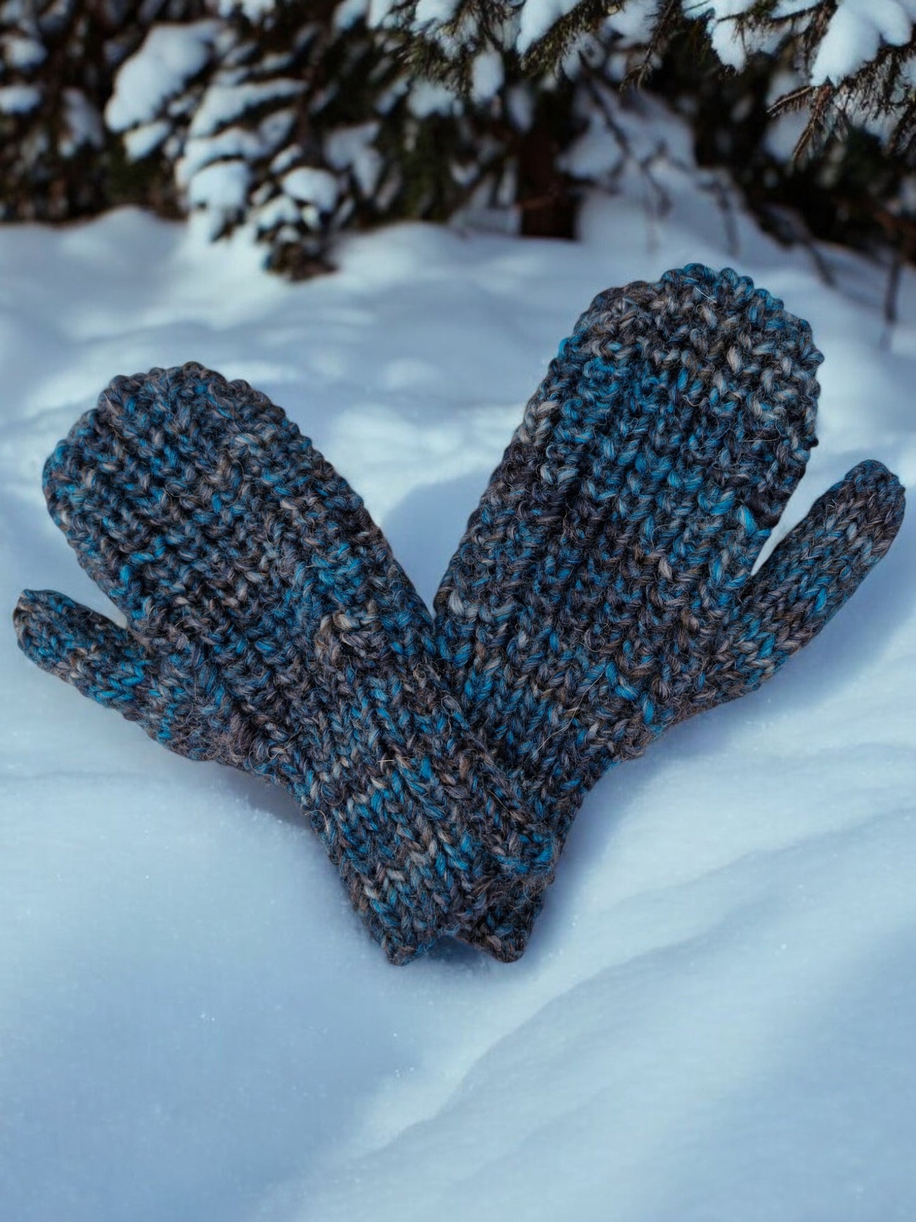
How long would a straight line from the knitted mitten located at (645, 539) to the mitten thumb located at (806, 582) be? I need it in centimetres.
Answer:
5.9cm
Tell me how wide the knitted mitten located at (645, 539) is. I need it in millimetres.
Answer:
127mm
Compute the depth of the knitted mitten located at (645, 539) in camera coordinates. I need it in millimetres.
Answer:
659mm
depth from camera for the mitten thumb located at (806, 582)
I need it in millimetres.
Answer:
661mm
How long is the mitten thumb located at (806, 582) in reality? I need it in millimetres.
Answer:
114mm
